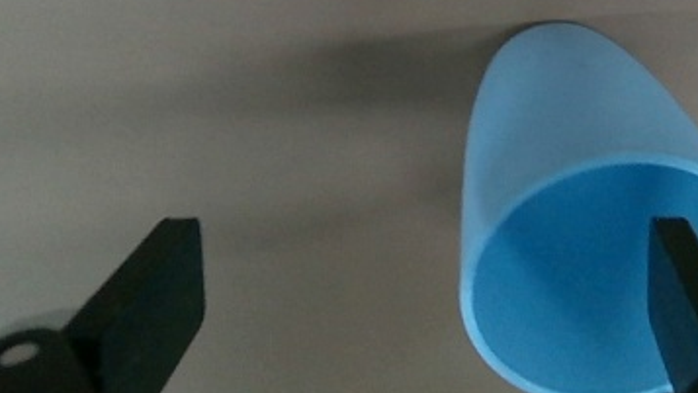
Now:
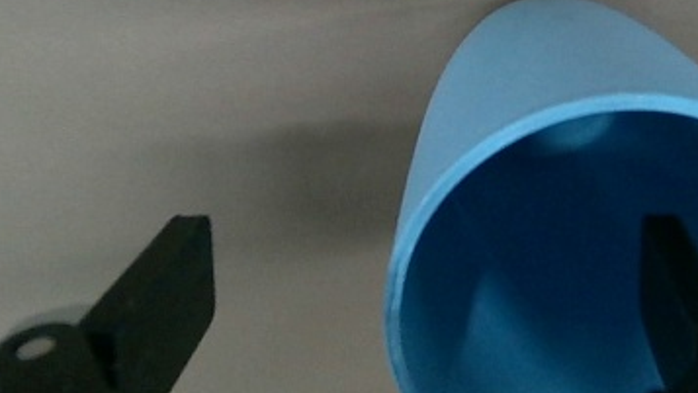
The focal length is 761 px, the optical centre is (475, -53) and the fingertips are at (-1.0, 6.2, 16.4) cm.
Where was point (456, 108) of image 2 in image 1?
[494, 147]
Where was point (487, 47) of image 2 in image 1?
[516, 84]
